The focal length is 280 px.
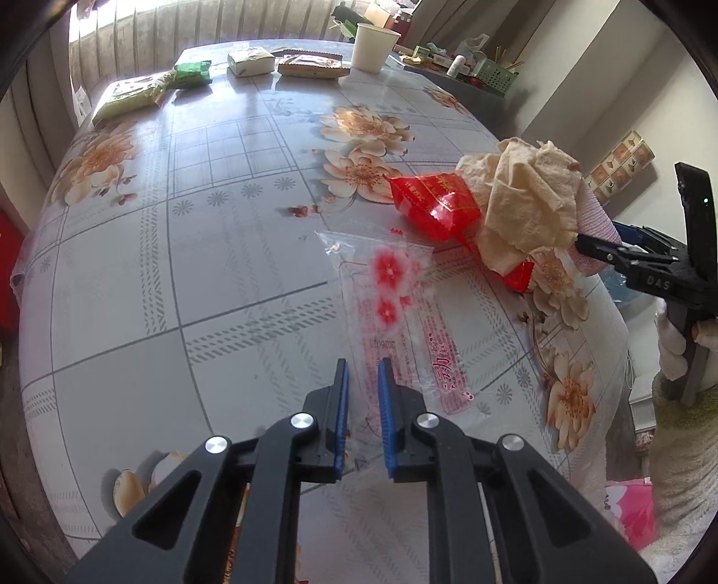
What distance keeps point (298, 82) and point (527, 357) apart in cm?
39.1

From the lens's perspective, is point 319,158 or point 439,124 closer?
point 319,158

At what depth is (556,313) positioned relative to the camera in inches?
8.08

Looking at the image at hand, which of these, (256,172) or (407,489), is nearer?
(407,489)

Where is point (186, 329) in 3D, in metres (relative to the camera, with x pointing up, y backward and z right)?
(-0.014, -0.121, -0.089)

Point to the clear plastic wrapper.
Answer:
(395,306)

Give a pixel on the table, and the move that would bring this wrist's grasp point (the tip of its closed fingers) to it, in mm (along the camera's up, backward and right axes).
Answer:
[180, 252], offset (65, -6, -106)

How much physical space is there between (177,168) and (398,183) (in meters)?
0.169

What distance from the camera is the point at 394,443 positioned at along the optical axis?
7.3 cm

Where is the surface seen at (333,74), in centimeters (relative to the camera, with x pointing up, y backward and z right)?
(30.7, -27.7, -3.5)

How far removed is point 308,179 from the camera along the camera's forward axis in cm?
18.7

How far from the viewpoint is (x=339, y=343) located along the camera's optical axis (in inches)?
5.62

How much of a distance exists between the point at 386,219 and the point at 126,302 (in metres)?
0.178

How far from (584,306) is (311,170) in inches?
11.81

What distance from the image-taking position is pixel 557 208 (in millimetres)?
148

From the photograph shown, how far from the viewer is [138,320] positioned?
0.114 meters

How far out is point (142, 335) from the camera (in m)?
0.111

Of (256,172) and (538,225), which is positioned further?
(256,172)

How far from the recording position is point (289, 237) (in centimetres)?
16.2
